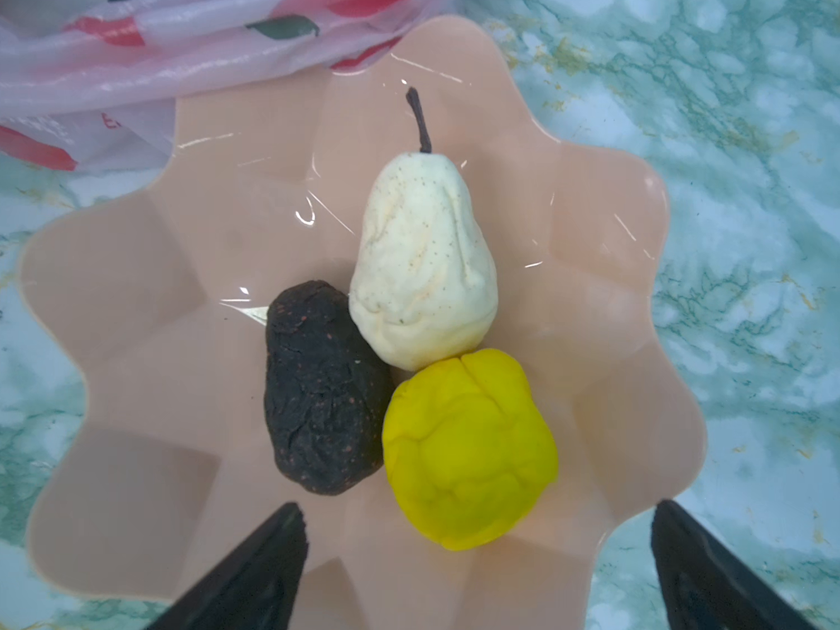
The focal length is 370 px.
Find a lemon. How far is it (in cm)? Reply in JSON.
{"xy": [468, 446], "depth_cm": 12.9}
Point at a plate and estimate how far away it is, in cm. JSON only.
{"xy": [102, 329], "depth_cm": 14.7}
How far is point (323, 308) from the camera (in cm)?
15.6
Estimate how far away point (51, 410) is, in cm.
19.1
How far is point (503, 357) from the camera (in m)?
0.149
